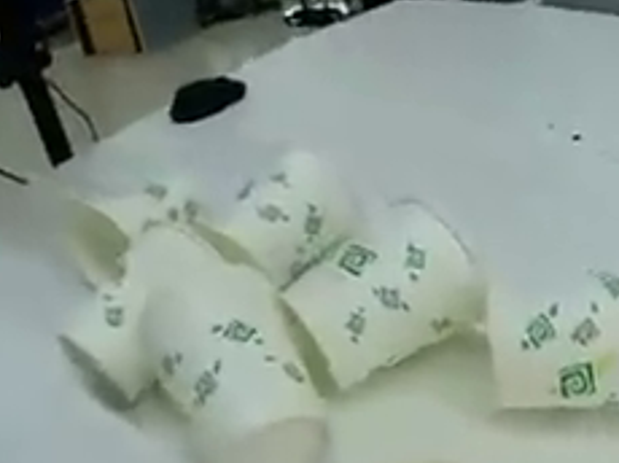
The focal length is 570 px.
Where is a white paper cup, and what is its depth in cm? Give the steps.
Pixel: (230, 362)
Edges: (175, 405), (296, 353)
Apparent span = sqrt((296 - 175)**2 + (405 - 353)**2) = 132 px
True span ~ 5.5 cm
Distance from the camera = focal length * true span / apparent span = 570 * 5.5 / 132 = 23.8 cm
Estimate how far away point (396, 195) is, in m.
0.417
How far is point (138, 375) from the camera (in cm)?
27.1
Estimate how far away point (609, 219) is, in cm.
34.0
